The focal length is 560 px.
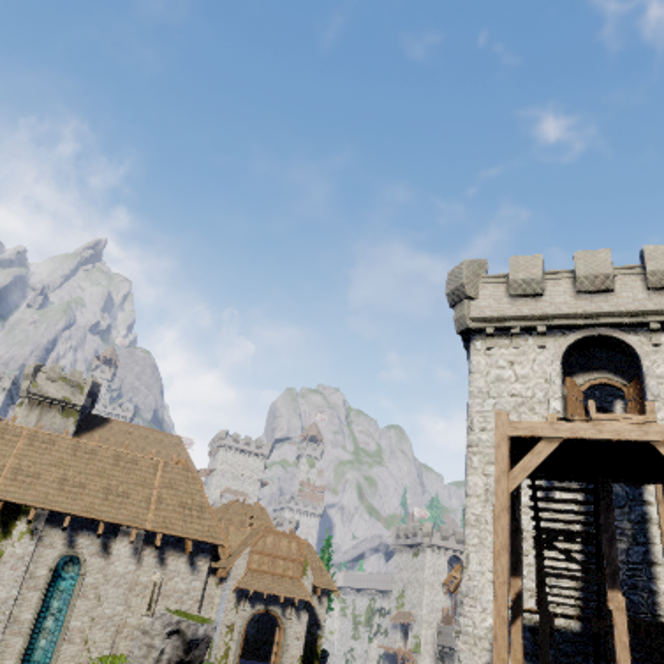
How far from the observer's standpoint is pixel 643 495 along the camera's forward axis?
63.6 ft

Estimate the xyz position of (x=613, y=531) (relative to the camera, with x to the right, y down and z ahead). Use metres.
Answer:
(6.29, 4.42, 12.94)

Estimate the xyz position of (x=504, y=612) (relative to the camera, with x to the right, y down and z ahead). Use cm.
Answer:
(308, 498, 1039)

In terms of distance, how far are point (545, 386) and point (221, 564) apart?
3190cm

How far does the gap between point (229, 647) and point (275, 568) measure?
5.92 meters

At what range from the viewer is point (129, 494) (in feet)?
80.5

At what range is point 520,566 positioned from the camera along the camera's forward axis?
13.3 metres

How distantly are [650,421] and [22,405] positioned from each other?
207ft

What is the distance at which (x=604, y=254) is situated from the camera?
22.8 metres

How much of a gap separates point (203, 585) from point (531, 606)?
13.1m

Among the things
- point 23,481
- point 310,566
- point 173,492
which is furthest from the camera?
point 310,566

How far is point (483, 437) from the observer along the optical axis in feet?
72.6

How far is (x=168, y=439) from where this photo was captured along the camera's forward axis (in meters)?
69.0

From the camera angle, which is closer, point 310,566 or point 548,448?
point 548,448

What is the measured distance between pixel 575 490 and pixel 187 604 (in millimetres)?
16980

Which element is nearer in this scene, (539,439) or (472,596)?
(539,439)

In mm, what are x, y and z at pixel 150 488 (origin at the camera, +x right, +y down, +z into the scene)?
(-8050, 6915, 25240)

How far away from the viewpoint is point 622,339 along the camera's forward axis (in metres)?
21.9

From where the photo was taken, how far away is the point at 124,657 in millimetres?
20922

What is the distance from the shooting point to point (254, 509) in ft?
179

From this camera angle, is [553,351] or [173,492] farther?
[173,492]

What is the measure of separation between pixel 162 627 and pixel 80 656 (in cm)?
451

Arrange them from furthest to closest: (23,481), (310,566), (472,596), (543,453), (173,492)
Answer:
(310,566), (173,492), (23,481), (472,596), (543,453)
